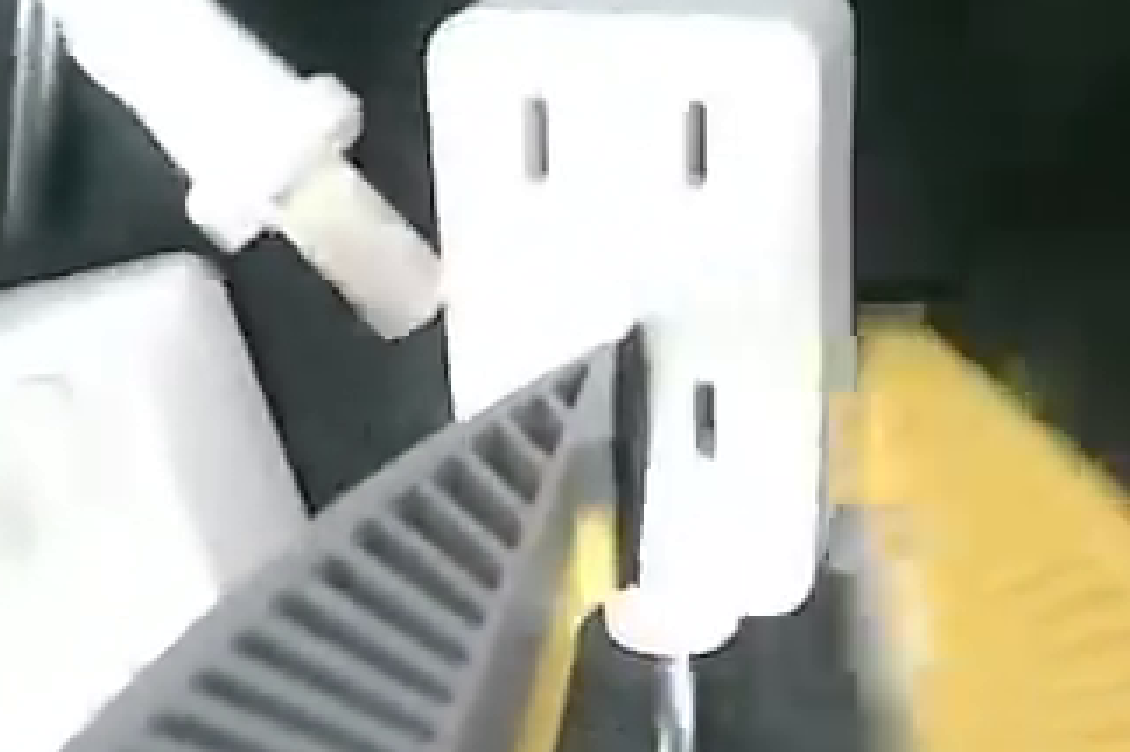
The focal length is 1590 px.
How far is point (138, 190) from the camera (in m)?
0.16
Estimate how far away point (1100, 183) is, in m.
0.14
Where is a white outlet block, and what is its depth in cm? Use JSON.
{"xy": [648, 124], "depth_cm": 13.6}
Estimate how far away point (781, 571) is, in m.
0.15
